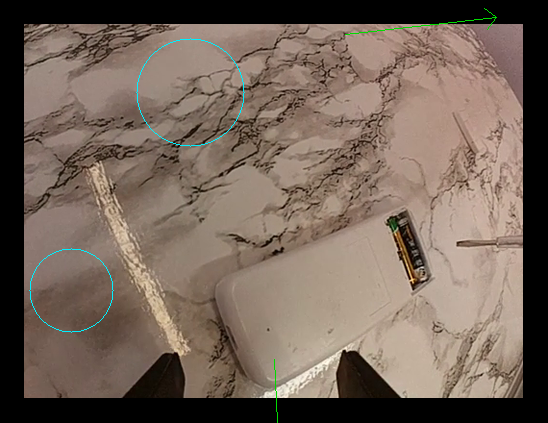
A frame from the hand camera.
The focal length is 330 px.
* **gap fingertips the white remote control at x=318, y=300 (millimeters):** 55
